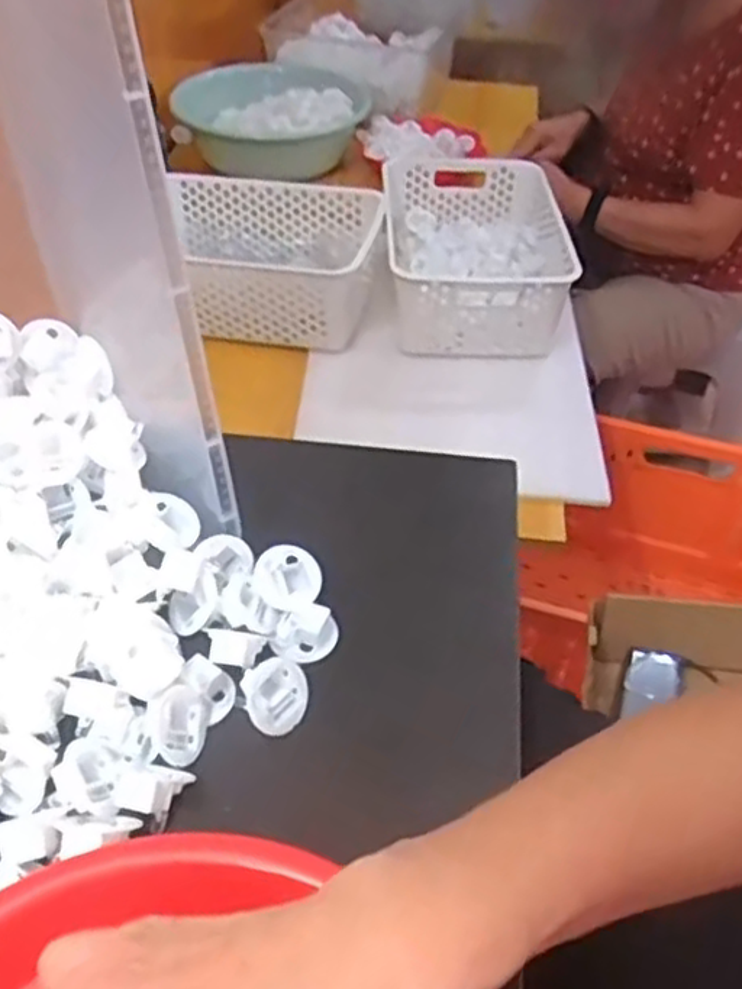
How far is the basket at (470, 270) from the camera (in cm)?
109.8
